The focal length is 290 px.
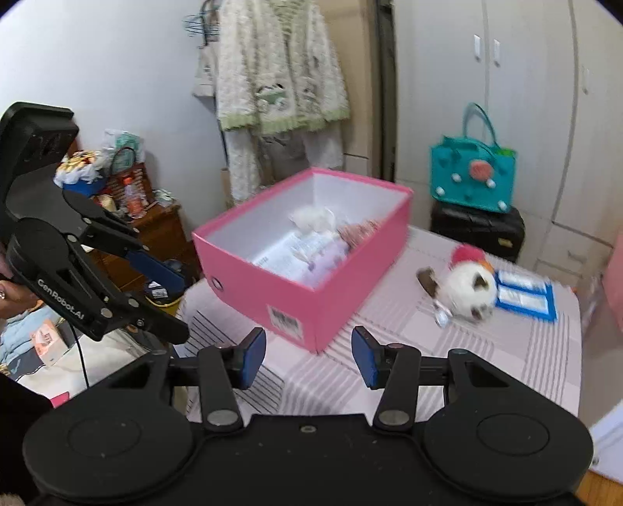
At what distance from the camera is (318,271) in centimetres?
39.5

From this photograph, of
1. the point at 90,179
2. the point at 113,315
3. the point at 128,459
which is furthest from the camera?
the point at 90,179

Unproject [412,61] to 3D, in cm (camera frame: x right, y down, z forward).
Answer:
(39.7, -78.7, 83.7)

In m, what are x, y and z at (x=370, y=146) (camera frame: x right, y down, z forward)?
(0.303, -0.584, 1.276)

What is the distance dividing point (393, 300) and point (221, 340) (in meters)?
0.249

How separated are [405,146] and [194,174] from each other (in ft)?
3.757

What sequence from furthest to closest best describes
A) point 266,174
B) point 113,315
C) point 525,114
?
point 266,174
point 525,114
point 113,315

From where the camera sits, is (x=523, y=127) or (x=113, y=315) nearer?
(x=113, y=315)

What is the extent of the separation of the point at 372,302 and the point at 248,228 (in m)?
0.226

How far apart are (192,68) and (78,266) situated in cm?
158.2

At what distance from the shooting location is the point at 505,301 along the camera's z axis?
0.367 meters

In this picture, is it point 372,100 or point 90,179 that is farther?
point 372,100

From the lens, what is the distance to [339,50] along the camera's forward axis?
104.0cm

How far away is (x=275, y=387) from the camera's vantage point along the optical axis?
331 mm

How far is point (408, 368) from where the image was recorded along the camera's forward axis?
0.084m

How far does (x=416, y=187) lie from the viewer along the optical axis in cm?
114.2

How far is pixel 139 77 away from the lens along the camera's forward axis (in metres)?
1.016

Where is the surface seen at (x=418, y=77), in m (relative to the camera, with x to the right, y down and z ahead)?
(0.421, -0.727, 0.866)

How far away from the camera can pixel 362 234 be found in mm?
452

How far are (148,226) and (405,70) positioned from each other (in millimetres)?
1202

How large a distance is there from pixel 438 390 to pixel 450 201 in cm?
82.4

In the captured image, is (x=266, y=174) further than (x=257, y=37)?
Yes

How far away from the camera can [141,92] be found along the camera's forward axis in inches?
42.05
